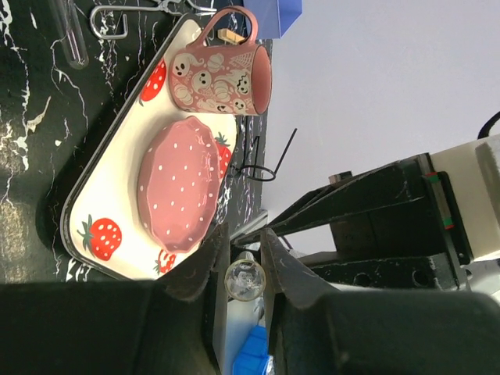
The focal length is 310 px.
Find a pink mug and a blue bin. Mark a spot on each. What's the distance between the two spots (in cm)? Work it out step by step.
Pink mug: at (212, 78), depth ≈ 37.2 cm
Blue bin: at (276, 15), depth ≈ 58.7 cm
Difference across the image ≈ 22.5 cm
Depth difference = 58.7 - 37.2 = 21.5 cm
Distance = √(difference across the image² + depth difference²) = √(22.5² + 21.5²) = 31.1 cm
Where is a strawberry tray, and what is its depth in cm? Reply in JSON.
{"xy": [105, 234], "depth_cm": 32.6}
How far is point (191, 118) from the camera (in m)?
0.424
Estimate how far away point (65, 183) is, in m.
0.279
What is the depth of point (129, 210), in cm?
35.9
